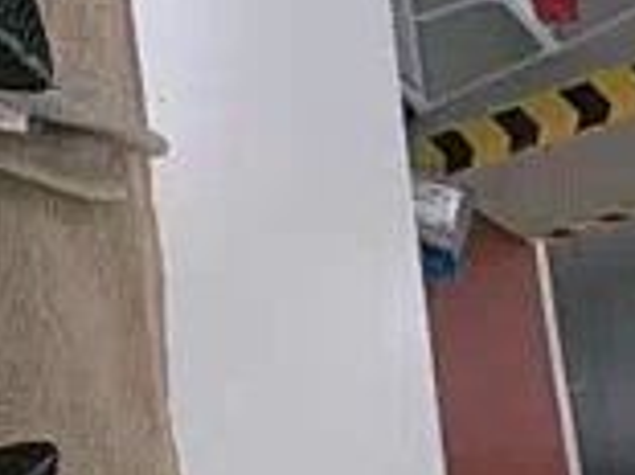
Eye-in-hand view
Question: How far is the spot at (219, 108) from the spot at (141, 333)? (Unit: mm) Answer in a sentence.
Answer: The estimated distance from the spot at (141, 333) to the spot at (219, 108) is 132 mm.

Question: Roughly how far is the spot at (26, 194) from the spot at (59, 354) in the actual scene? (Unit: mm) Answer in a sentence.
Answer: The spot at (59, 354) lies at a distance from the spot at (26, 194) of about 49 mm.

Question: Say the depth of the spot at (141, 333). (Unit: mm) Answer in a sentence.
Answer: Judging by eye, the spot at (141, 333) is 294 mm from the camera.

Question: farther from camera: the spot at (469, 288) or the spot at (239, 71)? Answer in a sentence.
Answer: Measured from the camera, the farther of the spot at (469, 288) and the spot at (239, 71) is the spot at (469, 288).

